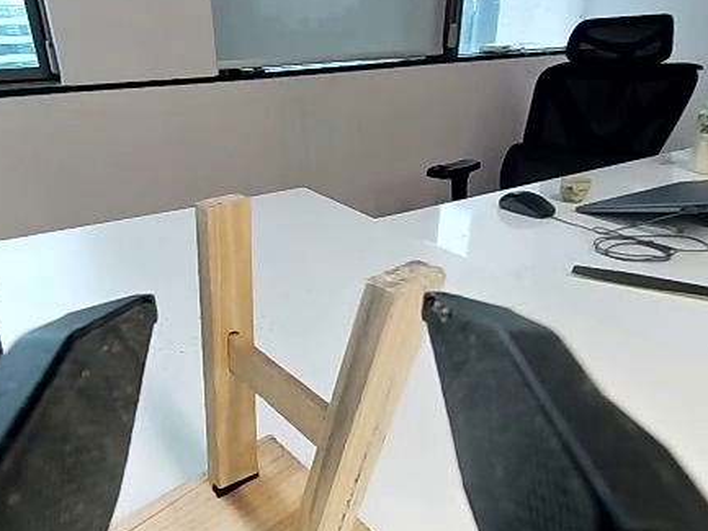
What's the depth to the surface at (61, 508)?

It's about 6 cm away.

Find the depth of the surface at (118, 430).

Its depth is about 8 cm.

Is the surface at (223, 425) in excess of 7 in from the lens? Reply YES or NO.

YES

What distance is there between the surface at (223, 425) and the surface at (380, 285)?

Estimated: 18 cm.

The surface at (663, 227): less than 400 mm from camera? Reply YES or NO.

NO

